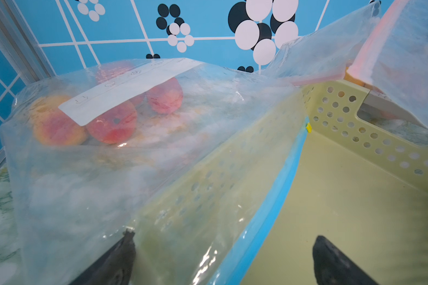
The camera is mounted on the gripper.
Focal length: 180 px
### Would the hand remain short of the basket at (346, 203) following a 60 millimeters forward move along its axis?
yes

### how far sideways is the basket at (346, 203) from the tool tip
Close to 151 millimeters right.

